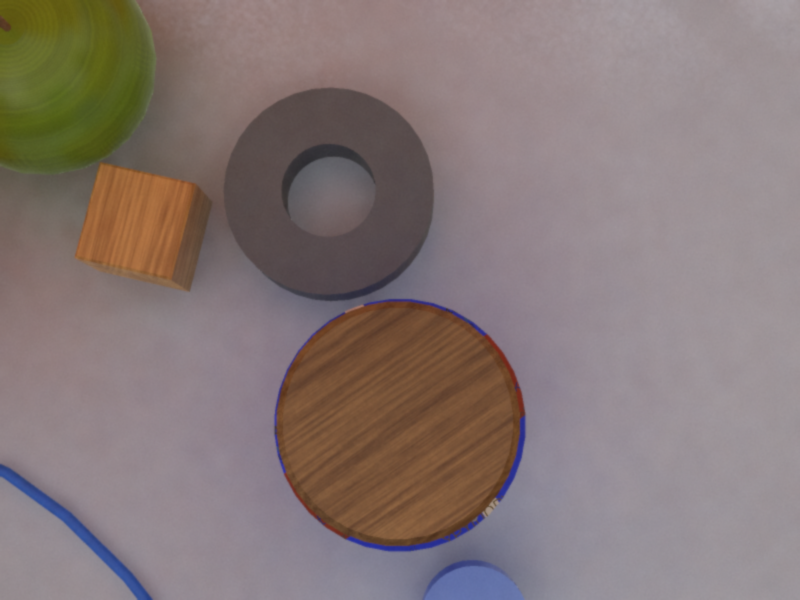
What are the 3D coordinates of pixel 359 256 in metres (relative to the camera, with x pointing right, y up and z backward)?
(-0.014, 0.015, -0.419)

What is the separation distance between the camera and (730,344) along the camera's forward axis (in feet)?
1.415

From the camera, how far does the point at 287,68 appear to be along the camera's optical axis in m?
0.447

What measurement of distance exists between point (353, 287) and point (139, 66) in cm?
10.0

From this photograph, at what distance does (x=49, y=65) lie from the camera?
0.382 meters

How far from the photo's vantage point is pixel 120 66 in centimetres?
39.4

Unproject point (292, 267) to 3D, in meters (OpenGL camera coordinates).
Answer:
(-0.036, 0.011, -0.419)

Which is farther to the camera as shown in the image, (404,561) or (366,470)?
(404,561)

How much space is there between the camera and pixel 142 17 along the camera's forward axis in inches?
16.14

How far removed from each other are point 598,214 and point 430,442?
0.468 ft

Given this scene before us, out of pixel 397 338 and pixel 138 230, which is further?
pixel 138 230

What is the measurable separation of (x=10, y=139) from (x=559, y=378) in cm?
19.7

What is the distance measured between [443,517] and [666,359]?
5.41 inches

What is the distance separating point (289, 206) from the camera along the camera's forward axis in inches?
17.38

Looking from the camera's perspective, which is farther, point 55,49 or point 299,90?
point 299,90

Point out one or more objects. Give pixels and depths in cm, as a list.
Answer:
- block (144, 227): 40.8 cm

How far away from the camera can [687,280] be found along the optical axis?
0.434 metres

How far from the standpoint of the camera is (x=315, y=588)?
0.425m
